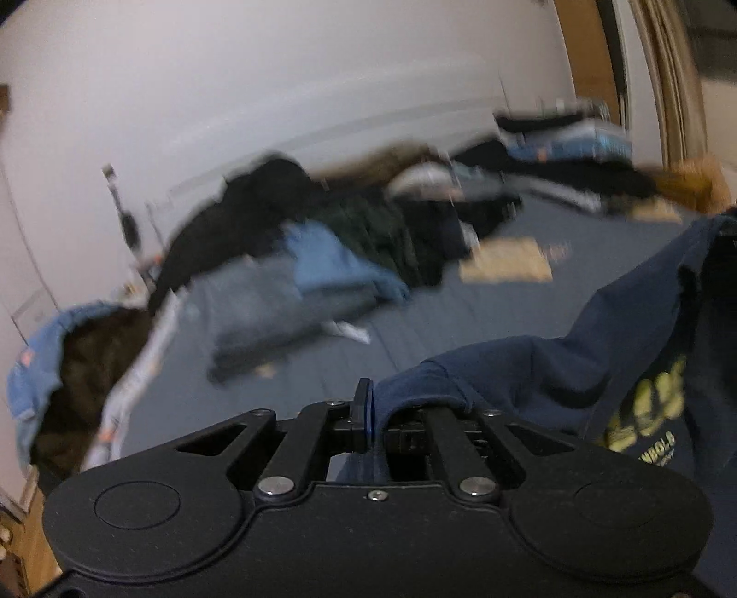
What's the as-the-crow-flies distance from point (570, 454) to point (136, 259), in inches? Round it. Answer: They're about 74 inches apart.
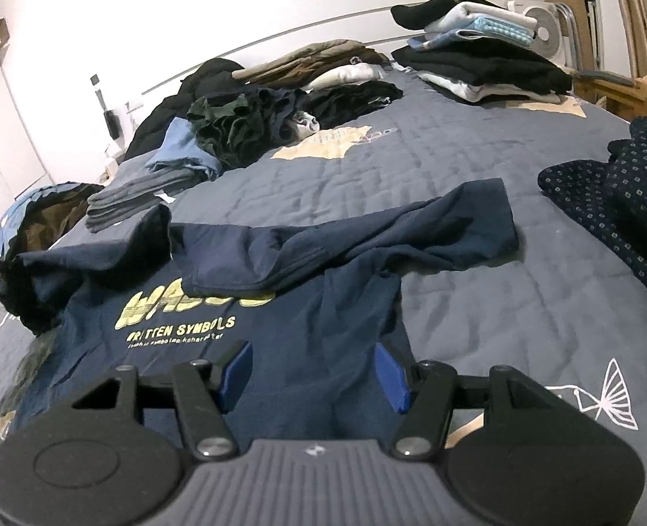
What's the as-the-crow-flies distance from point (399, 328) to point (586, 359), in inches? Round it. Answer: They're about 6 inches apart.
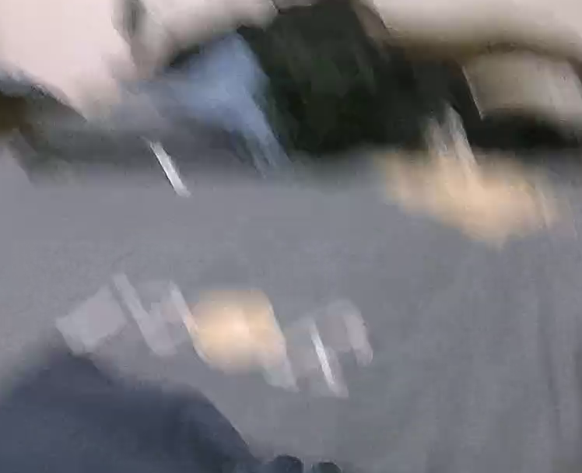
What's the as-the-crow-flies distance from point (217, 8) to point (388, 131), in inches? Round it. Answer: They're about 50 inches apart.
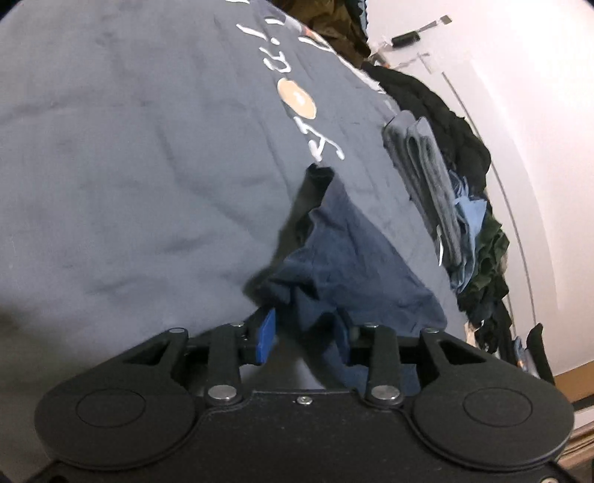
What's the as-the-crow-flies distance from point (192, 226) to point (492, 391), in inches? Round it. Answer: They're about 5 inches apart.
